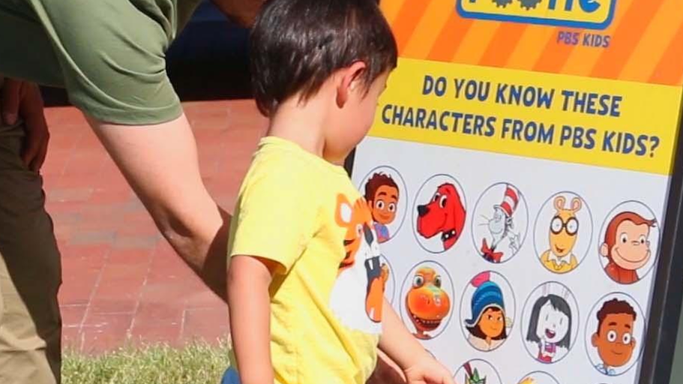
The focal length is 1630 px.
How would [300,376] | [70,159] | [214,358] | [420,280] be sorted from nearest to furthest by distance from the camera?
[300,376], [420,280], [214,358], [70,159]

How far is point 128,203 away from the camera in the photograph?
6.85 m

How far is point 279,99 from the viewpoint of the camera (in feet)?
8.69

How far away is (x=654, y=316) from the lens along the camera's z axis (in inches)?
114

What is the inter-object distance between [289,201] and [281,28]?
10.9 inches

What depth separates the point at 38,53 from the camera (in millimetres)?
2913

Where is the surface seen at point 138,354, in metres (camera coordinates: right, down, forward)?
(-0.63, 0.50, 4.99)

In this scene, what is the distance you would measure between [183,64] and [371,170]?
626 cm

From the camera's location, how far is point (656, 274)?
9.52 feet

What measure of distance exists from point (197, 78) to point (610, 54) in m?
6.27

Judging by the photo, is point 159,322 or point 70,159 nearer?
point 159,322

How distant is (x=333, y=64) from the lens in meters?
2.60

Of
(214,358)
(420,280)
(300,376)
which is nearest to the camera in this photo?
(300,376)

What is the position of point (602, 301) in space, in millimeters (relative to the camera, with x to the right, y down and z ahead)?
(471, 198, 2969)

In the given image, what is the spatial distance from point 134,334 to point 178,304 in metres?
0.32

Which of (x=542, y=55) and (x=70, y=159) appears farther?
(x=70, y=159)

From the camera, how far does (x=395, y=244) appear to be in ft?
10.5

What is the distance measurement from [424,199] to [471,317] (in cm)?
25

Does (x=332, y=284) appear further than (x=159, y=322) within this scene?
No

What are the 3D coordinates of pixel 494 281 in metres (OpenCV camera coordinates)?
(0.29, 0.17, 3.09)

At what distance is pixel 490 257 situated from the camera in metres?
3.10

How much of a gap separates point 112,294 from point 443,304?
2.76m

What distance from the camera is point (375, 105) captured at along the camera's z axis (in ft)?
8.83
